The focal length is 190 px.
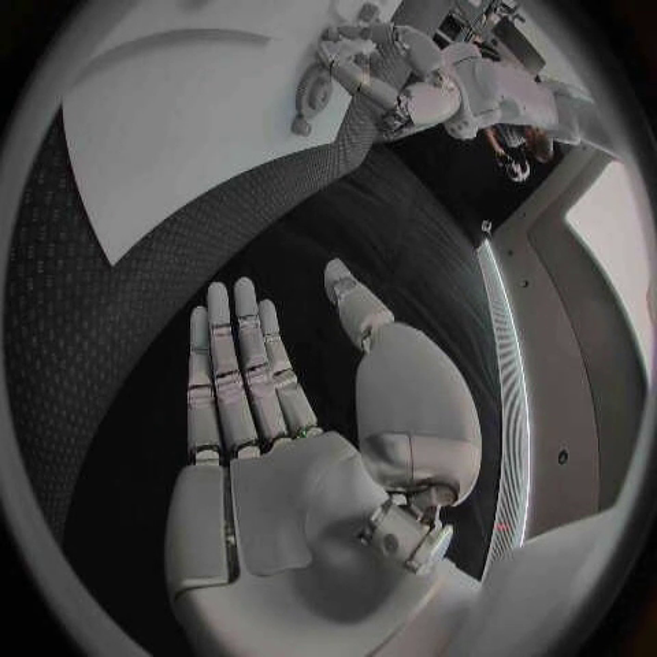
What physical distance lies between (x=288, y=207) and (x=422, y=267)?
43.3 cm

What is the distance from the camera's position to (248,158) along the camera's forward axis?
15.6 centimetres

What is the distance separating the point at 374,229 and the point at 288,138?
32.9 cm

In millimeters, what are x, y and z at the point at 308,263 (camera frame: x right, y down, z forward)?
(-28, -94, 331)

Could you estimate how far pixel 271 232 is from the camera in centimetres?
31.4

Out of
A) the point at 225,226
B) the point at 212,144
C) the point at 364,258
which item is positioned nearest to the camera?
the point at 212,144

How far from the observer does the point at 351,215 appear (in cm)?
43.8

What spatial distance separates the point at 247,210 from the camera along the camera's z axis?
0.713 ft

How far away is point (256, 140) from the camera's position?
0.147 metres

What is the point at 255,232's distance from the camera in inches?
10.76

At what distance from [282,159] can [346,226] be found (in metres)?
0.234

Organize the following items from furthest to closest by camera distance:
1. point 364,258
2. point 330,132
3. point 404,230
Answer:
point 404,230 → point 364,258 → point 330,132

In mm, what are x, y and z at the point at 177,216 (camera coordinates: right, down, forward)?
(-131, -79, 122)

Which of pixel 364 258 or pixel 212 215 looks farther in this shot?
pixel 364 258

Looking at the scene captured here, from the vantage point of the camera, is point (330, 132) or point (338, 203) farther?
point (338, 203)

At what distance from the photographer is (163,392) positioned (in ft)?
0.532

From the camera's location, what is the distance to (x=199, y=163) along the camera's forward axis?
4.28 inches

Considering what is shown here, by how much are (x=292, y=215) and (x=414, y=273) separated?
0.369 m

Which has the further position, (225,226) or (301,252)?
(301,252)

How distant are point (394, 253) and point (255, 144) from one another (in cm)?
41.2

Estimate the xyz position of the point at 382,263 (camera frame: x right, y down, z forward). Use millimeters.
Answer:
(144, -126, 429)

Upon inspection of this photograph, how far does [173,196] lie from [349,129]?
384 millimetres

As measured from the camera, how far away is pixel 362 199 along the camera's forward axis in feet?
1.605
